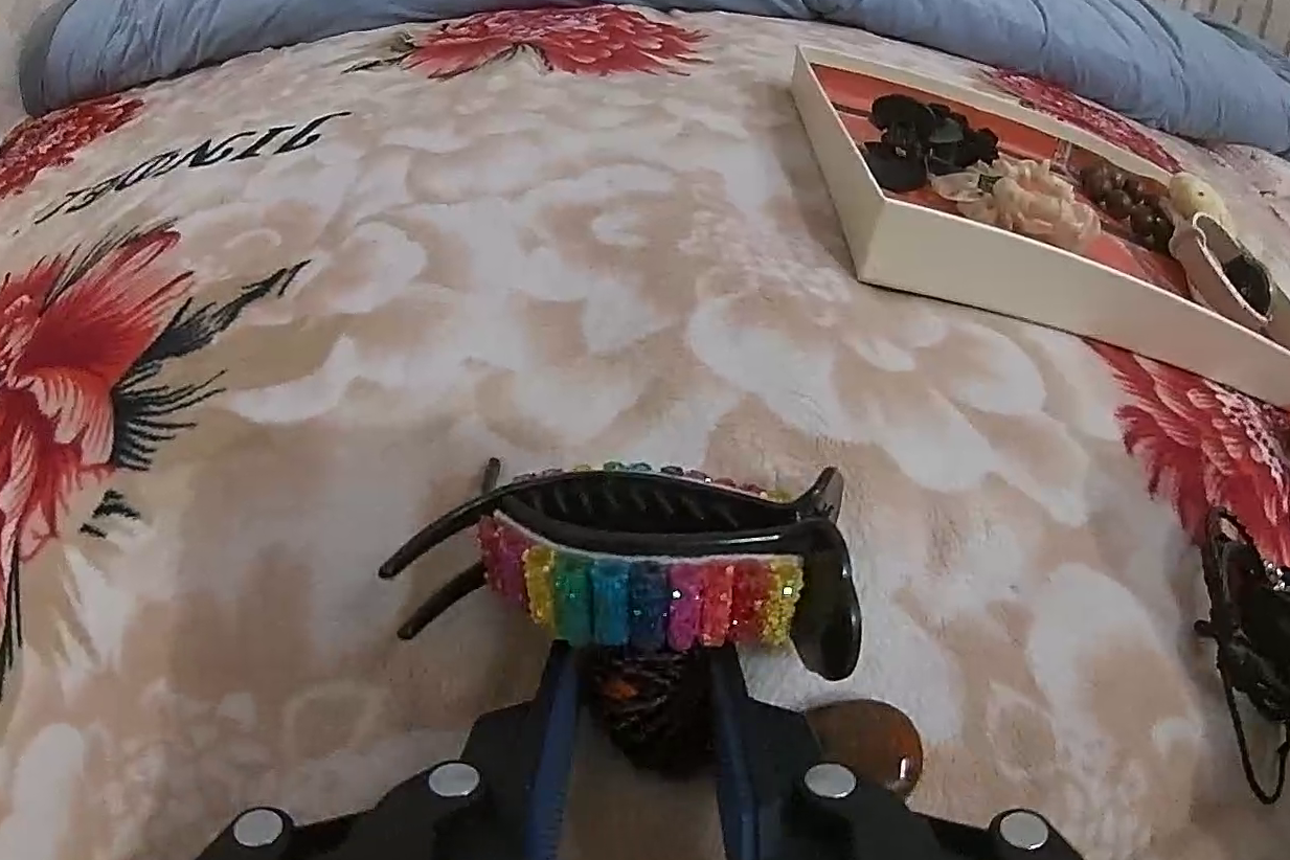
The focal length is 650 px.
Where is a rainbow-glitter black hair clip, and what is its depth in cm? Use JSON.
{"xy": [618, 556], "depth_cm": 10.4}
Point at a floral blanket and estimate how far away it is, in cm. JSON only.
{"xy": [125, 433], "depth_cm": 14.7}
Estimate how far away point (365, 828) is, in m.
0.067
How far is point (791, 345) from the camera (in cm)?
17.5
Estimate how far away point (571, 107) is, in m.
0.300
